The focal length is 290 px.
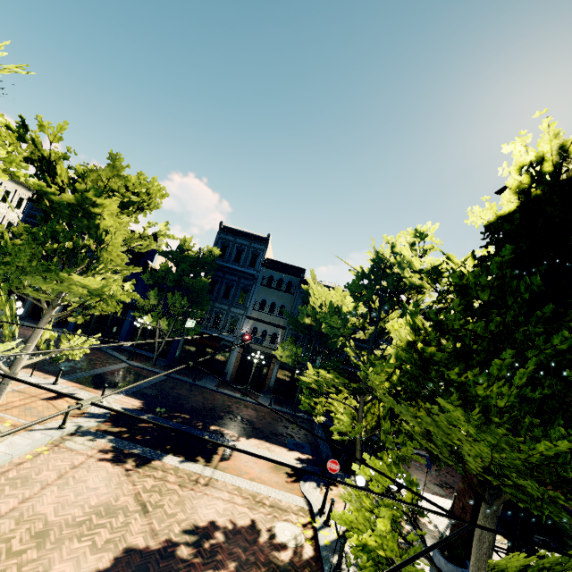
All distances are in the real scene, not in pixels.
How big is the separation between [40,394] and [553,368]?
18.0m

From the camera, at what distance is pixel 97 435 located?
37.6 ft

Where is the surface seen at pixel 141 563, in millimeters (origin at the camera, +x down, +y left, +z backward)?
(6553, 3409, -6754)

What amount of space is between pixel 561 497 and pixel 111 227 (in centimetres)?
1080

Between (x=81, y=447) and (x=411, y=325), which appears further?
(x=81, y=447)

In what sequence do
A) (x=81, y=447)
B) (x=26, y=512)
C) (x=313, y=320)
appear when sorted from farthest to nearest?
(x=313, y=320) → (x=81, y=447) → (x=26, y=512)

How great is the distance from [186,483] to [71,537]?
382cm

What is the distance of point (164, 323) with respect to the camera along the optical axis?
22.6 metres

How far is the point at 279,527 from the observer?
9320 millimetres

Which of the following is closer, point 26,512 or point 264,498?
point 26,512

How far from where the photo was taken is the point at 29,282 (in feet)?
27.1

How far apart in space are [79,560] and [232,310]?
21.8 m

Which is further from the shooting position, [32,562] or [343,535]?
[343,535]

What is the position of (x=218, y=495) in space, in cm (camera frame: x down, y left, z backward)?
(735, 237, -1003)

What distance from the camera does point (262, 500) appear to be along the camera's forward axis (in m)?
10.5

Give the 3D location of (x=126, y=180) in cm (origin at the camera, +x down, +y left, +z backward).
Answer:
(-315, 478, -857)

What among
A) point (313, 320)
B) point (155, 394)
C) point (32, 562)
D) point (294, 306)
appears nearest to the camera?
point (32, 562)

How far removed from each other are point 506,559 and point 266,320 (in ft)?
81.6

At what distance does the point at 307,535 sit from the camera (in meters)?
9.34

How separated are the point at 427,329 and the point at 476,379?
2066 millimetres

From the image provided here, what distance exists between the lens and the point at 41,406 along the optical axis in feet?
40.0

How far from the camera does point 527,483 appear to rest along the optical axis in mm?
3436

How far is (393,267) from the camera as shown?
1136 cm
